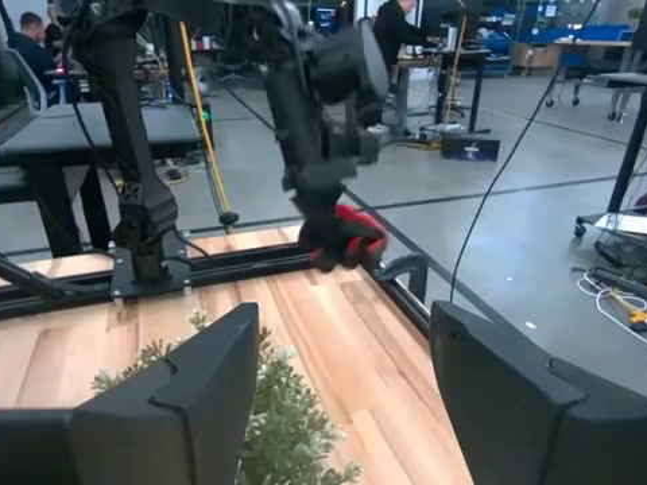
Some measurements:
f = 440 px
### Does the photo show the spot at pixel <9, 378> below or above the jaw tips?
below

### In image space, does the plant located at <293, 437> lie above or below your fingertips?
below

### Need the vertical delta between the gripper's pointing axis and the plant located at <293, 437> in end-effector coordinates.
down 145mm

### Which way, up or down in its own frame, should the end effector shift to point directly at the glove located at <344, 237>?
down

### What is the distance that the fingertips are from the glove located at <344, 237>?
roughly 412mm

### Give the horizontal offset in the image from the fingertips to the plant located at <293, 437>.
left 19mm

